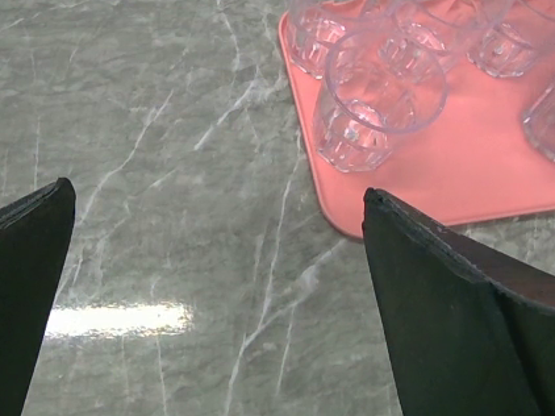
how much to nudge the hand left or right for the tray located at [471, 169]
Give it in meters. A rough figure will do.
right 0.20
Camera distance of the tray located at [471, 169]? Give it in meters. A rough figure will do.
0.42
